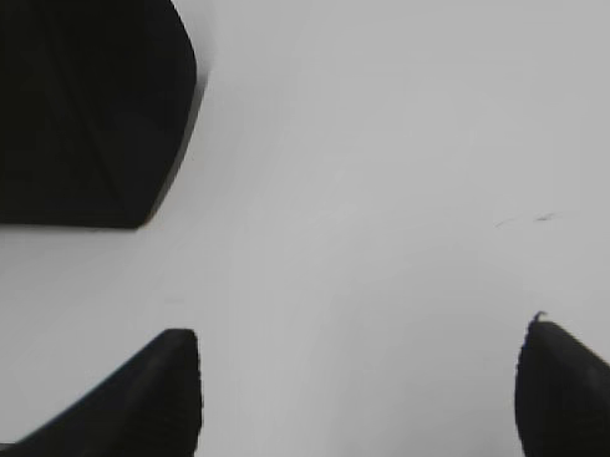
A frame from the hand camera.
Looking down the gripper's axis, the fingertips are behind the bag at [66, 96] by 22.2 centimeters.
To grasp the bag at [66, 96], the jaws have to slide left.
